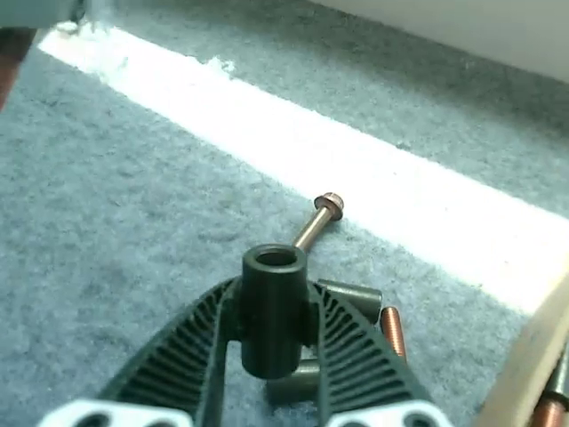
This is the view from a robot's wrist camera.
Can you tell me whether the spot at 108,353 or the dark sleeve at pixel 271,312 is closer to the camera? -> dark sleeve at pixel 271,312
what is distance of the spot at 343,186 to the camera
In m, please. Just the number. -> 0.280
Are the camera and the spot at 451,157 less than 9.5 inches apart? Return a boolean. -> False
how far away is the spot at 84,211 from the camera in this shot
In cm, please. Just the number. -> 25.4
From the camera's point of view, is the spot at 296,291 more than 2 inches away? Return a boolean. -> True
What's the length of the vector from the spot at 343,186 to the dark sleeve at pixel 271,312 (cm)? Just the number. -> 17.9
